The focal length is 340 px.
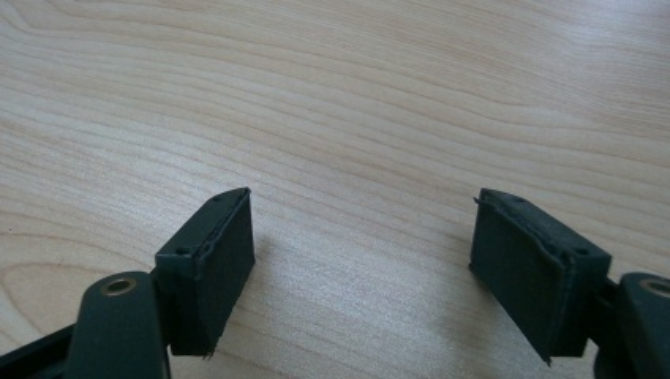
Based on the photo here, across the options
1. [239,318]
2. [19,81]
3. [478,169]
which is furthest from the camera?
[19,81]

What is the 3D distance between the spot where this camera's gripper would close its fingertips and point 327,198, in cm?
1.2

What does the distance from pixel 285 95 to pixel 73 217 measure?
85 mm

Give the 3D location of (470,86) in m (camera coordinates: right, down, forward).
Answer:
(0.056, -0.043, 0.142)

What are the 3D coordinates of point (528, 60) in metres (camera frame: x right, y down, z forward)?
(0.085, -0.056, 0.149)

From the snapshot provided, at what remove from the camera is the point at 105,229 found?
10.9 centimetres

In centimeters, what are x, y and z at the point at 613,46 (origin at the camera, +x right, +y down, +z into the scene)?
(12.6, -6.4, 15.4)

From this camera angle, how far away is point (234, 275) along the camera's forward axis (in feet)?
0.252

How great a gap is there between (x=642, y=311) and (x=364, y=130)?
0.311ft

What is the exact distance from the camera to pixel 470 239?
10.8 centimetres

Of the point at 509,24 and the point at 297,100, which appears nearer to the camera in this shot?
the point at 297,100

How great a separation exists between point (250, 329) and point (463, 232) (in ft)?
0.232

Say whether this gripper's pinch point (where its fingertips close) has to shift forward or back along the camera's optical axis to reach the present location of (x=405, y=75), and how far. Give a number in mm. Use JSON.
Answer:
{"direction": "forward", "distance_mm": 33}

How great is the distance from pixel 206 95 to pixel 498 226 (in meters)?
0.118

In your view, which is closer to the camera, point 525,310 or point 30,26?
point 525,310

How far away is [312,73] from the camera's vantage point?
0.477 feet

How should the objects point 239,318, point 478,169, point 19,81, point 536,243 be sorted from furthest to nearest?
point 19,81 → point 478,169 → point 239,318 → point 536,243

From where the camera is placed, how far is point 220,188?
117mm

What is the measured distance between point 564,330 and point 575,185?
0.074 metres

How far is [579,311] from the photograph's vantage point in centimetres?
6.2

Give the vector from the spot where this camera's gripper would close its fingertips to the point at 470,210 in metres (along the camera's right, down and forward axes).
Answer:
(0.036, 0.001, 0.001)

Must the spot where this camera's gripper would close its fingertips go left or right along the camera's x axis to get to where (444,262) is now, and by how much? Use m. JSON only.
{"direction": "right", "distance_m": 0.025}

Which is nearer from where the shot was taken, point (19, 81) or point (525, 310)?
point (525, 310)

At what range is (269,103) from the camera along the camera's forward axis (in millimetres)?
137

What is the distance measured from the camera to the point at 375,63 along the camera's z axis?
0.148 meters

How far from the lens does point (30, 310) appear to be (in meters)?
0.097

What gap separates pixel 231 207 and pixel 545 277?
2.61 inches
